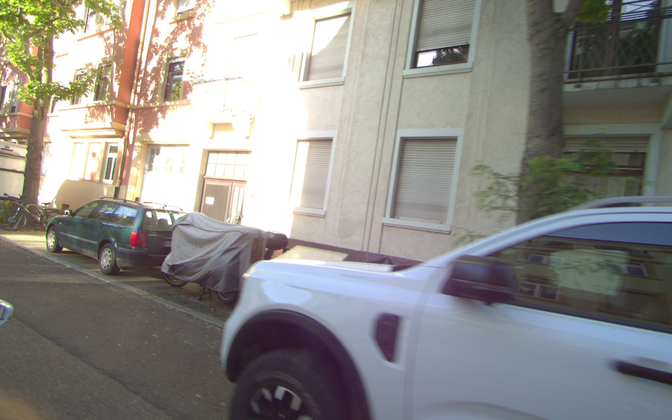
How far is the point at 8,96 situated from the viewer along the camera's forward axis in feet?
65.4

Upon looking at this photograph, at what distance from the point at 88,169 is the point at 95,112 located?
2725 mm

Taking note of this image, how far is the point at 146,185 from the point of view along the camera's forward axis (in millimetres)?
13745

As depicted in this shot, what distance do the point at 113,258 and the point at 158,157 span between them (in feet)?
25.6

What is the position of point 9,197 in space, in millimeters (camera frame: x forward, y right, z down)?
(11764, -11182, -705)

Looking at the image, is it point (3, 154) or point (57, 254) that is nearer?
point (57, 254)

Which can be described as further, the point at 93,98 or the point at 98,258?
the point at 93,98

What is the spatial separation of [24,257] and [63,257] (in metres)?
0.70

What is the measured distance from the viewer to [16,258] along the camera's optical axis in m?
7.24

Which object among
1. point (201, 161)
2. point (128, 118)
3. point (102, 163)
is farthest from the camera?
point (102, 163)

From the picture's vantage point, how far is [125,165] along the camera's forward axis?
547 inches

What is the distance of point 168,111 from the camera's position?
12.7 metres

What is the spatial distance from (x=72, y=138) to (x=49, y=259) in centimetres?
1171

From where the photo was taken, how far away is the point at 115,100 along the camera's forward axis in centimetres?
1371

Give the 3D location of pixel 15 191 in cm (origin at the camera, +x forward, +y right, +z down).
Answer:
(1249, -1165, -98)

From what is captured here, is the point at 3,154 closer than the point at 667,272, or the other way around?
the point at 667,272

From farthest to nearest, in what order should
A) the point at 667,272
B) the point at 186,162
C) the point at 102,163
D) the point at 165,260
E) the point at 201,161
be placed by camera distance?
the point at 102,163 > the point at 186,162 > the point at 201,161 > the point at 165,260 > the point at 667,272

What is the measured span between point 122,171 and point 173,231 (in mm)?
9836

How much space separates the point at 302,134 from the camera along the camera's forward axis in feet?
31.2

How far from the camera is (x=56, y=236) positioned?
826 cm

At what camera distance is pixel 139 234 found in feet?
21.7

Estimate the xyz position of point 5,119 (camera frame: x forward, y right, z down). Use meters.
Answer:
(19.89, -19.13, -5.53)

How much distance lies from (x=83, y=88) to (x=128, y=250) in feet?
28.2
